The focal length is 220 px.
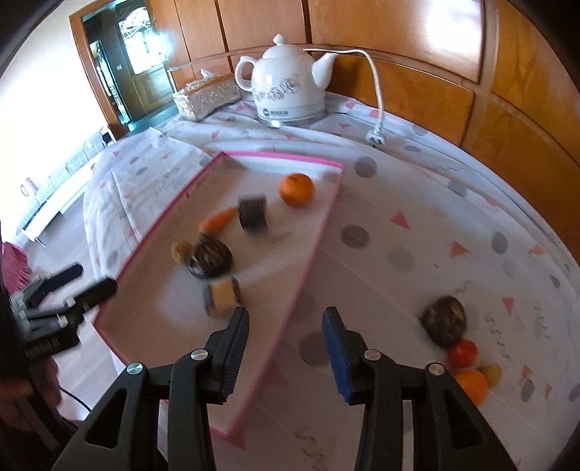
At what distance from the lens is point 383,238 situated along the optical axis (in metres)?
0.228

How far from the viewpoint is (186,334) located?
0.187 m

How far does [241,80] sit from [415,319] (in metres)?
0.562

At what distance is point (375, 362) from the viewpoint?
0.070 m

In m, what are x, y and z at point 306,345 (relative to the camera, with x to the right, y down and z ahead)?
(0.018, 0.078, 0.177)

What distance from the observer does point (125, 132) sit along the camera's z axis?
167.2cm

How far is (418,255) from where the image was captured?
0.214 m

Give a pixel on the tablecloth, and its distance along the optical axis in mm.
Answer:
(417, 225), 235 mm

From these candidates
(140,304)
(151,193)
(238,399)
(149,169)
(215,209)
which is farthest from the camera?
(149,169)

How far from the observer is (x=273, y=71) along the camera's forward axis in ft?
1.027

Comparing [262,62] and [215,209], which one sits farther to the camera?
[262,62]

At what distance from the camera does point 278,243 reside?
0.234m

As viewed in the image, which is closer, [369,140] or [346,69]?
[369,140]

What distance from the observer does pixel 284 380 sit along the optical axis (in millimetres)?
162

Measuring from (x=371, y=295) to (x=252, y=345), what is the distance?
117 mm

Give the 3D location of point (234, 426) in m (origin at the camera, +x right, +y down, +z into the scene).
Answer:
(-0.036, 0.122, 0.118)

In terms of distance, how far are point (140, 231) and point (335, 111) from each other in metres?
0.455

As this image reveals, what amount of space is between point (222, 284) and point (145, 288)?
119 mm
